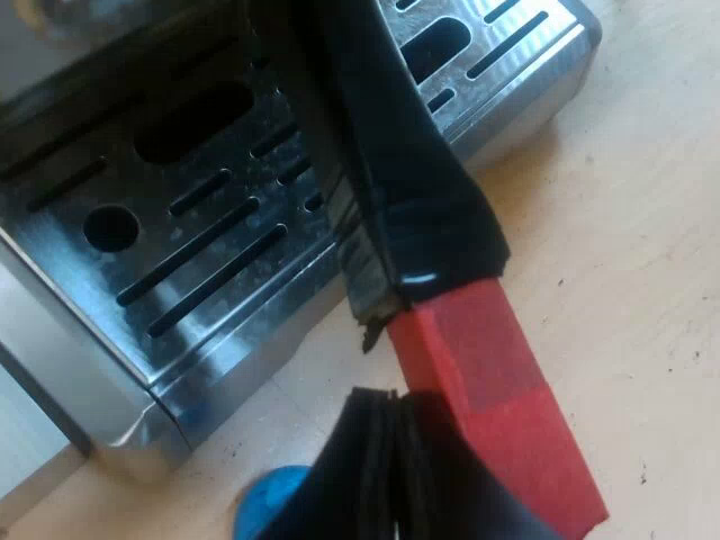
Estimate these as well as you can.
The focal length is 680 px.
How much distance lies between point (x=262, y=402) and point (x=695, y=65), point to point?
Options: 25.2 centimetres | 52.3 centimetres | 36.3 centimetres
36.3 centimetres
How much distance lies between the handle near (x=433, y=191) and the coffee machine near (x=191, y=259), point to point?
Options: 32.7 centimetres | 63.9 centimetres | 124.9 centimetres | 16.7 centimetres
16.7 centimetres
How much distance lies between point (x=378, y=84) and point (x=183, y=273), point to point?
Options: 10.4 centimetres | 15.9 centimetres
15.9 centimetres
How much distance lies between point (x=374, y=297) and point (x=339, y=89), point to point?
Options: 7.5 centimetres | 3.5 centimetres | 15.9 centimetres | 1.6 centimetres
3.5 centimetres
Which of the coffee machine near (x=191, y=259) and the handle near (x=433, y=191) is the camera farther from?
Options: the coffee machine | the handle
the coffee machine
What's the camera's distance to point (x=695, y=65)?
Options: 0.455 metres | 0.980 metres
0.455 metres
